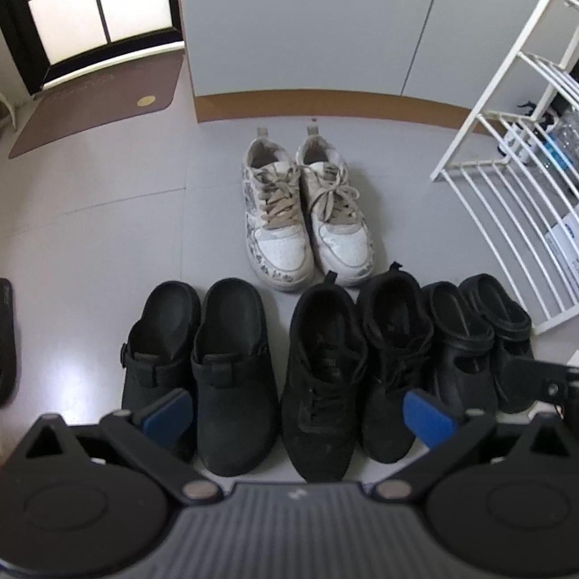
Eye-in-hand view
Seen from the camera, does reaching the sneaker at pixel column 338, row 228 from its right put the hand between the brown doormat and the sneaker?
No
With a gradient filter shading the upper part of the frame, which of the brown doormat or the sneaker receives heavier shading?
The brown doormat
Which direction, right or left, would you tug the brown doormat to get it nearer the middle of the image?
Right
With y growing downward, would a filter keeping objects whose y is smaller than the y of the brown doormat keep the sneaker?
No
